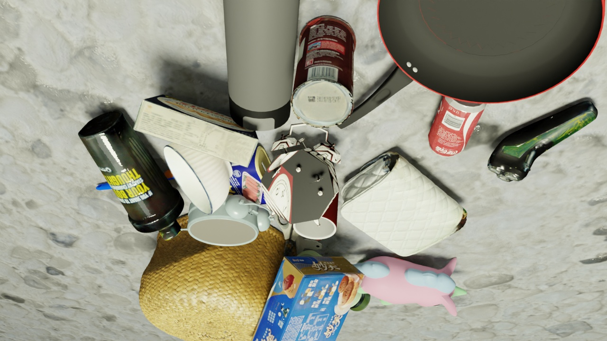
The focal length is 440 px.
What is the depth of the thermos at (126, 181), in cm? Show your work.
Edge pixels: (92, 120), (175, 236)
Actual size across the line of sight ≈ 23.6 cm
Size in the image = √((175 − 92)² + (236 − 120)²) = 143 px
Distance from the camera = focal length × actual size / size in the image = 440 × 23.6 / 143 = 72.6 cm
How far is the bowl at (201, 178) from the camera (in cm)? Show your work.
Edge pixels: (163, 152), (231, 175)
Actual size across the line of sight ≈ 10.5 cm
Size in the image = √((231 − 163)² + (175 − 152)²) = 72 px
Distance from the camera = focal length × actual size / size in the image = 440 × 10.5 / 72 = 64.2 cm
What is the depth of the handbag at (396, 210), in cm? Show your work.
Edge pixels: (361, 167), (446, 238)
Actual size across the line of sight ≈ 18.5 cm
Size in the image = √((446 − 361)² + (238 − 167)²) = 111 px
Distance from the camera = focal length × actual size / size in the image = 440 × 18.5 / 111 = 73.3 cm
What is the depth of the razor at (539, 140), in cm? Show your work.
Edge pixels: (497, 176), (589, 100)
Actual size across the line of sight ≈ 16.5 cm
Size in the image = √((589 − 497)² + (176 − 100)²) = 119 px
Distance from the camera = focal length × actual size / size in the image = 440 × 16.5 / 119 = 61.0 cm
